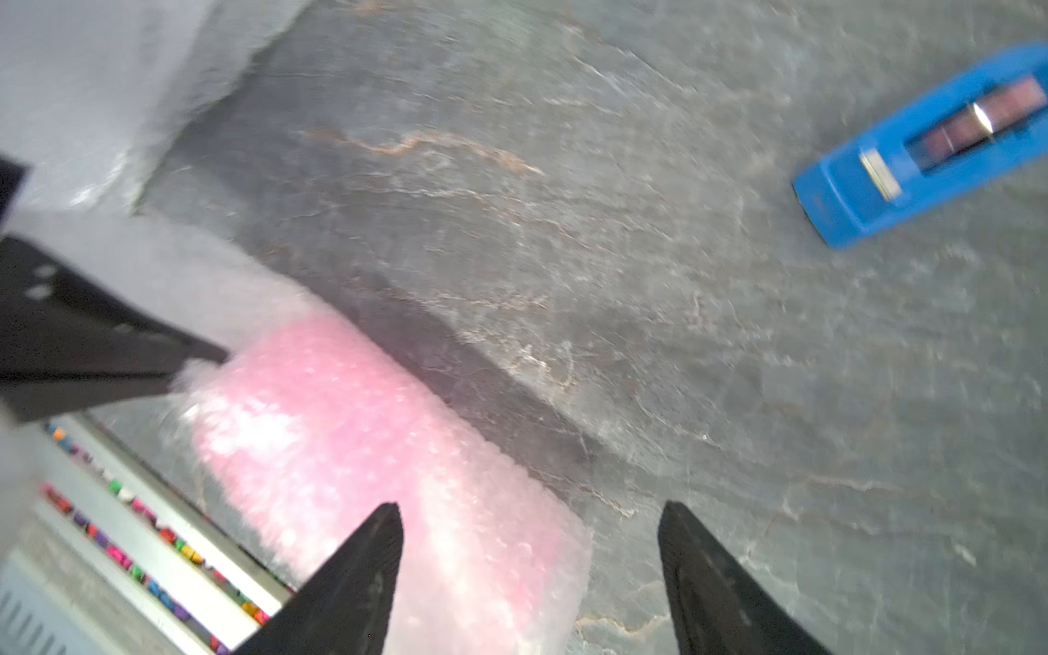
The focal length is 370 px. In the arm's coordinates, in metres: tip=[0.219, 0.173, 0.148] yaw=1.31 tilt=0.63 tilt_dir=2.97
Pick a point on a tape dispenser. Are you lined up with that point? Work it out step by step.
Tape dispenser: at (929, 148)
Spot straight below the gripper: (544, 442)
Offset right in the picture ≈ 0.212 m
Offset up in the picture ≈ 0.153 m
Picture right, in the arm's axes = (cos(yaw), sin(yaw)) = (cos(1.31), sin(1.31)) = (0.258, 0.966)
Picture up, in the arm's axes = (-sin(yaw), cos(yaw)) = (-0.966, 0.258)
Move = offset right * picture right + offset up * picture up = 0.212 * (0.258, 0.966) + 0.153 * (-0.966, 0.258) = (-0.093, 0.244) m
Target = tip + move = (0.219, 0.173) + (-0.093, 0.244) = (0.126, 0.417) m
Distance to move = sqrt((-0.093)^2 + 0.244^2) = 0.261 m
Lined up (within 0.02 m)? 0.261 >= 0.02, so no
